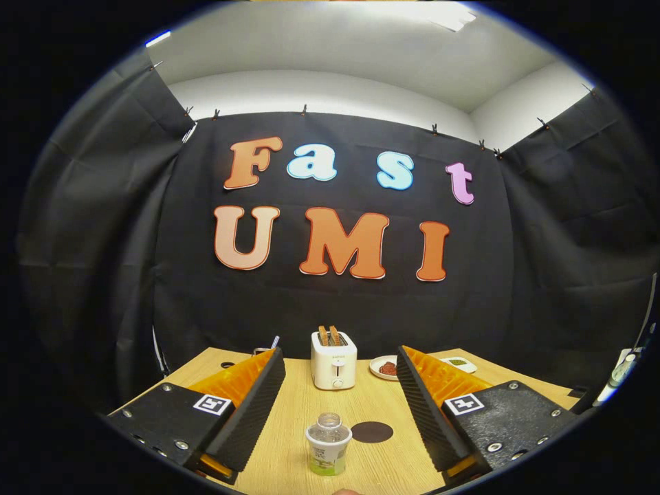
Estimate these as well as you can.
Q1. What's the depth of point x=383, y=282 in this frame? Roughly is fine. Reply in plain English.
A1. 89 centimetres, roughly.

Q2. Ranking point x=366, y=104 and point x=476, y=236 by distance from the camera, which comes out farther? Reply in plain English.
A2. That's point x=366, y=104.

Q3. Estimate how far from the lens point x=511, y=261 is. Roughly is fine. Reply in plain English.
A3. Depth: 97 centimetres.

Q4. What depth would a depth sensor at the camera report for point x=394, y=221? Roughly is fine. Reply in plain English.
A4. Point x=394, y=221 sits about 94 centimetres away.

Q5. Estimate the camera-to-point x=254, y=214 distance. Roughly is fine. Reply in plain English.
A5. I'd say 91 centimetres.

